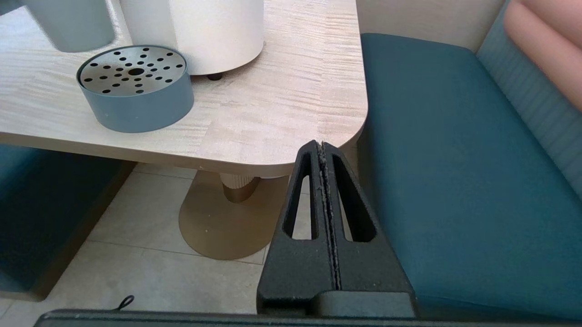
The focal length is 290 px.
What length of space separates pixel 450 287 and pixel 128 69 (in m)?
0.635

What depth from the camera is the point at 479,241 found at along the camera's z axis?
608mm

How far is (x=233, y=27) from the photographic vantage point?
1.272 feet

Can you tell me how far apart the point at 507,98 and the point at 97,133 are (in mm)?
1196

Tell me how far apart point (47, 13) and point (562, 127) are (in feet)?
3.575

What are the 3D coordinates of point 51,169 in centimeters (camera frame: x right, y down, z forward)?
(-64.9, 1.7, 78.1)

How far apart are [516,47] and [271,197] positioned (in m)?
1.053

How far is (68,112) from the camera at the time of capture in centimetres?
36.2

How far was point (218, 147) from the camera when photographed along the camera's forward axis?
0.335 m

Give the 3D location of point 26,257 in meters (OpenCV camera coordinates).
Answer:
(-0.686, 0.245, 0.748)

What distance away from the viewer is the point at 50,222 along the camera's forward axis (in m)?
0.806

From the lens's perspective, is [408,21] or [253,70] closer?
[253,70]

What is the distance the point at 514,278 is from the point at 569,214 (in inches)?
10.43

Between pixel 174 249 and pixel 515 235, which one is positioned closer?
pixel 515 235

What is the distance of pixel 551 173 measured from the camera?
0.759 metres

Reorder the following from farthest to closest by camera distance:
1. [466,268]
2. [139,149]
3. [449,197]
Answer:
1. [449,197]
2. [466,268]
3. [139,149]

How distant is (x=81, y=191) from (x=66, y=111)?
681 millimetres

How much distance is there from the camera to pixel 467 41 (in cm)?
137.0

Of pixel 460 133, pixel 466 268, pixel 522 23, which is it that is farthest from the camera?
pixel 522 23

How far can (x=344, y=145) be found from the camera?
0.356 metres

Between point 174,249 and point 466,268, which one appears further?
point 174,249

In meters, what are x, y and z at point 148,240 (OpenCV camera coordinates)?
(-0.496, 0.266, 1.003)

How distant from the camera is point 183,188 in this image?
1.167 metres
